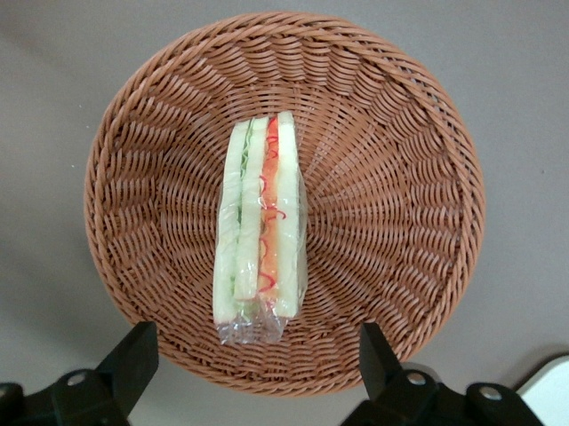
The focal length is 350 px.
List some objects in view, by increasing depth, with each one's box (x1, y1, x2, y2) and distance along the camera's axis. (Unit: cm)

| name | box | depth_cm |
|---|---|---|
| wrapped sandwich | [213, 112, 307, 343] | 19.2 |
| brown wicker basket | [85, 12, 485, 396] | 27.6 |

